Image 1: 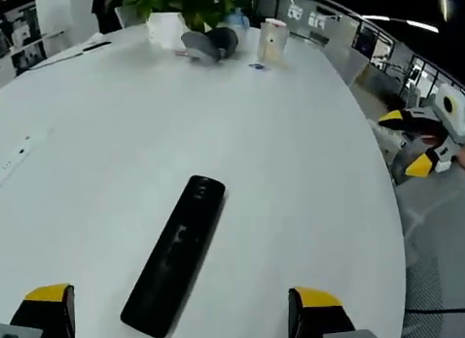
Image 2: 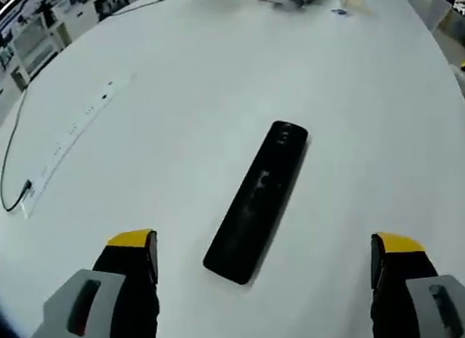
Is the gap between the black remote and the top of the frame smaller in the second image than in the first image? Yes.
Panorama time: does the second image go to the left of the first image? Yes.
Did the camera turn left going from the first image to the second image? Yes.
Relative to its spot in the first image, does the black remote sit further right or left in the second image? Right.
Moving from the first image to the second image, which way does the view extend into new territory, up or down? Down.
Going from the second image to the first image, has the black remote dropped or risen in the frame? Dropped.
